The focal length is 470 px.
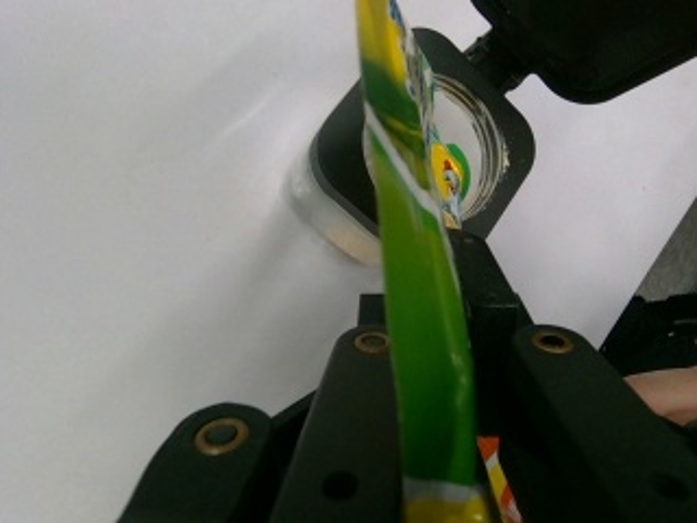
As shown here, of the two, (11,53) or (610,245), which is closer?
(11,53)

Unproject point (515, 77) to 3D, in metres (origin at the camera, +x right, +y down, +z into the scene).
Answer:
(0.065, -0.072, 0.180)

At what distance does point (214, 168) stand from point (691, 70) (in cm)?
33.1

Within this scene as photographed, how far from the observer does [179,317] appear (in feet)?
0.741

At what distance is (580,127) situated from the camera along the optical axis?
0.288 meters

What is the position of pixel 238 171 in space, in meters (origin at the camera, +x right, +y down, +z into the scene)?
(-0.053, -0.044, 0.233)

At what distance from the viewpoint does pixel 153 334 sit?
0.730 ft

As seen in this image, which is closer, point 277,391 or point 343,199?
point 343,199

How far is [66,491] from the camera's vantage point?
0.212 metres

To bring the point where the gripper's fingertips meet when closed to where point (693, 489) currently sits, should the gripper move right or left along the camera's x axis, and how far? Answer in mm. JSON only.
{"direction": "right", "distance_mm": 17}

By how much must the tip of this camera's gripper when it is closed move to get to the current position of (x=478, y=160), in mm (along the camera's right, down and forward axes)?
(33, -43, 75)

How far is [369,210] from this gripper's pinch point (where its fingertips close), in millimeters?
60

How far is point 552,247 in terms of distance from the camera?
284mm

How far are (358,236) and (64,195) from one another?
0.129m

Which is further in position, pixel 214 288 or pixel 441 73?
pixel 214 288

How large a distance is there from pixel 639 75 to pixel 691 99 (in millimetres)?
225

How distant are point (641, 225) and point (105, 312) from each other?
0.320 m

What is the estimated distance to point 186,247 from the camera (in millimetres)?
227

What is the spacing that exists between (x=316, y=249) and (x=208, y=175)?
63mm

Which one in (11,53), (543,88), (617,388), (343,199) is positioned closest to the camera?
(617,388)

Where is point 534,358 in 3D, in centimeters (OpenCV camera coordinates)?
(2.8, 1.5, 7.0)

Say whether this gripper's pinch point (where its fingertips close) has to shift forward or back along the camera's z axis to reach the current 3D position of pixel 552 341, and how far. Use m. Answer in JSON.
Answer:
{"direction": "back", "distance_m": 0.035}

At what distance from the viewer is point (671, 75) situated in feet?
1.015

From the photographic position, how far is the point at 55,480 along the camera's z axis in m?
0.211

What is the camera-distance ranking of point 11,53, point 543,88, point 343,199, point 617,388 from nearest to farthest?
point 617,388 < point 343,199 < point 11,53 < point 543,88

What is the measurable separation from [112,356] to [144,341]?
0.014m

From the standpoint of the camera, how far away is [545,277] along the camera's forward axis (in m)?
0.283
